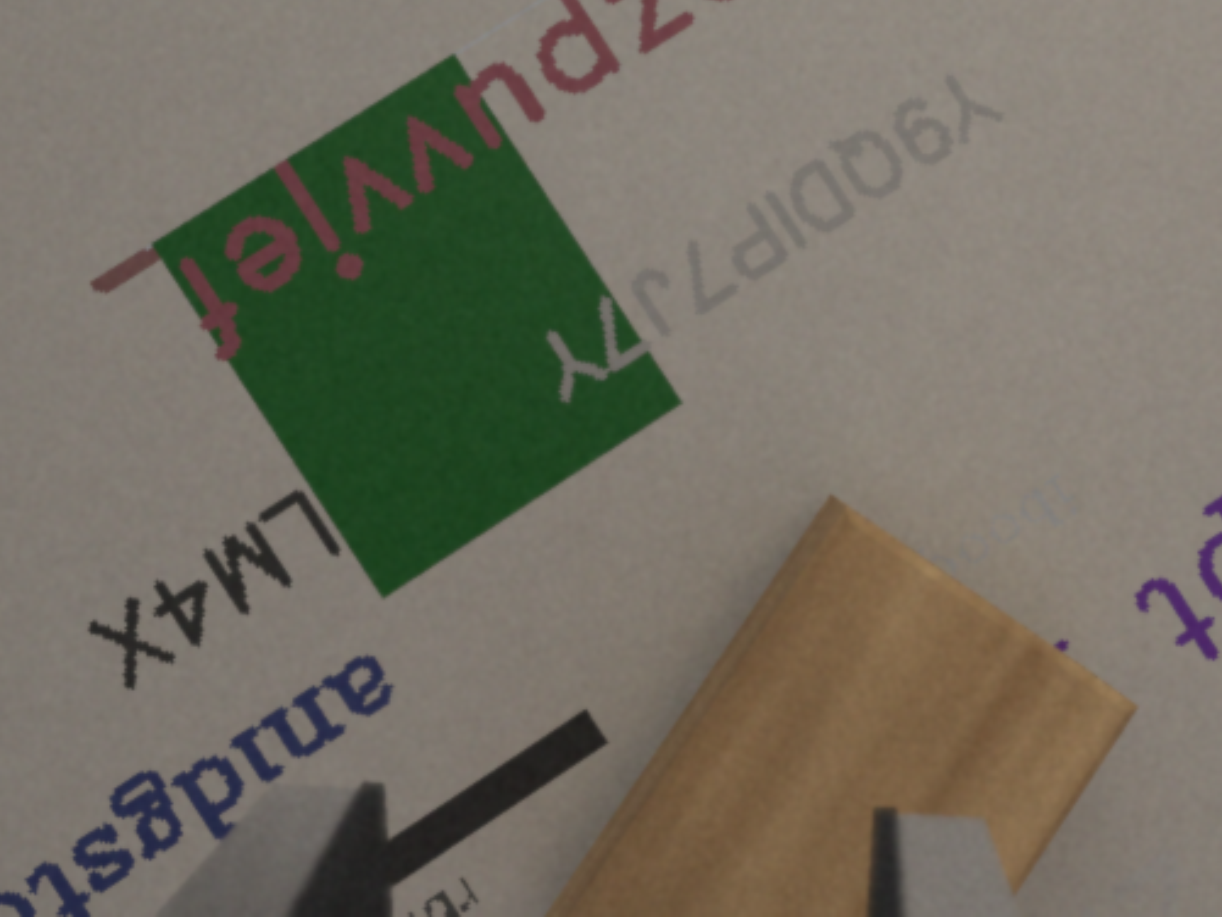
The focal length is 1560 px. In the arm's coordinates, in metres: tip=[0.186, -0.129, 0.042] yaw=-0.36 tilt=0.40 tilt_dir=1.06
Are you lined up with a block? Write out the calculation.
Block: at (845, 737)
Where the gripper would land: (665, 669)
Offset right in the image: about 0.017 m
Offset up in the image: about -0.002 m
Image right, in the arm's axes = (cos(yaw), sin(yaw)) = (cos(-0.36), sin(-0.36)) = (0.936, -0.352)
Image up, in the arm's axes = (-sin(yaw), cos(yaw)) = (0.352, 0.936)
Move = offset right * image right + offset up * image up = 0.017 * (0.936, -0.352) + (-0.002) * (0.352, 0.936) = (0.015, -0.008) m
New position = tip + move = (0.186, -0.129) + (0.015, -0.008) = (0.201, -0.137) m
Length of the move = sqrt(0.015^2 + (-0.008)^2) = 0.017 m
Lined up (within 0.02 m)? 0.017 < 0.02, so yes
